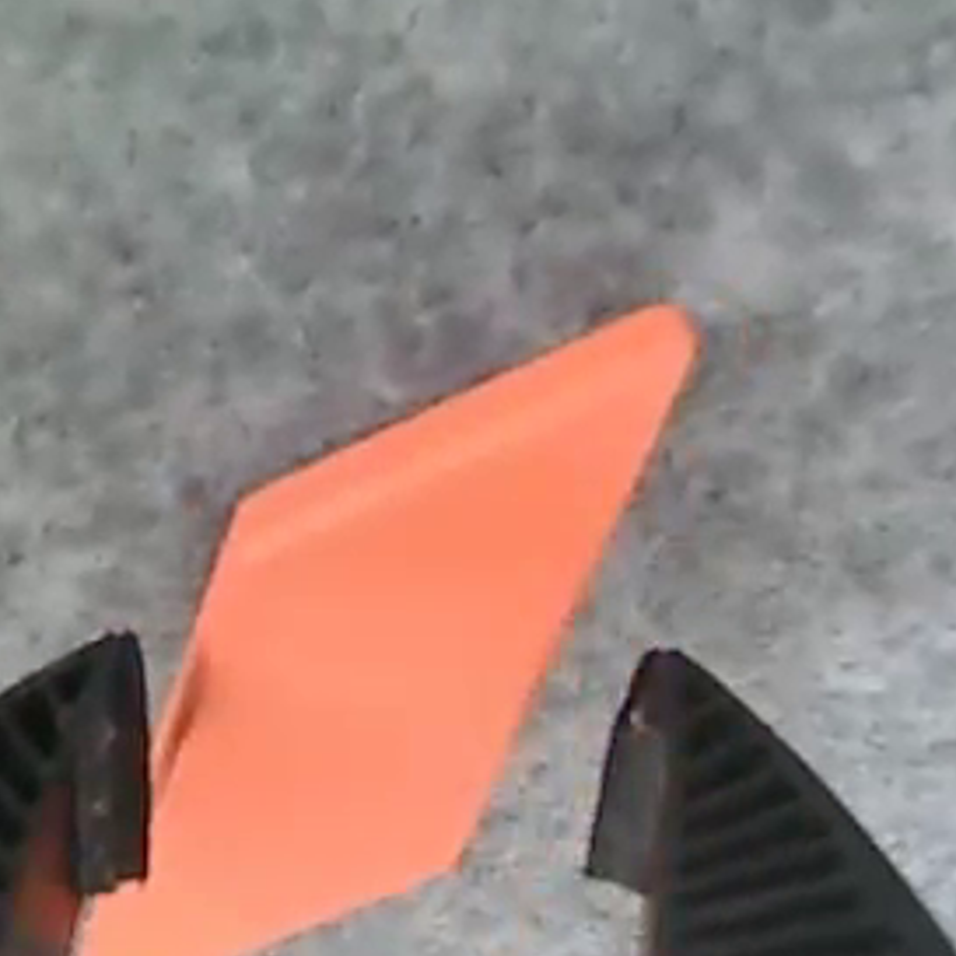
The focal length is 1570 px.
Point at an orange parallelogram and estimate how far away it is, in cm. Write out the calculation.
Location: (397, 586)
Edges: (210, 580), (521, 725)
Size in pixels = sqrt((521 - 210)**2 + (725 - 580)**2) = 343 px
Actual size ~ 2.8 cm
Distance = focal length * actual size / size in pixels = 1570 * 2.8 / 343 = 12.8 cm
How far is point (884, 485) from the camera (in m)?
0.127
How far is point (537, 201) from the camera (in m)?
0.116
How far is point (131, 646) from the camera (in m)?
0.123
